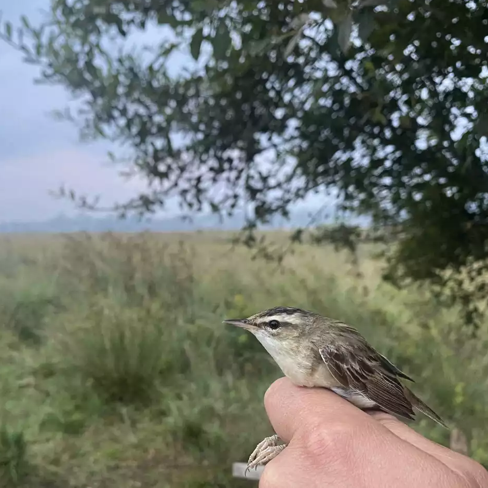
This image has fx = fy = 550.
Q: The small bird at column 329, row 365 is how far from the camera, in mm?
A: 245 millimetres
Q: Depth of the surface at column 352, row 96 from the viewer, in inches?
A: 13.6 inches
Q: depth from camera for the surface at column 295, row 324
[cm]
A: 25.9 centimetres
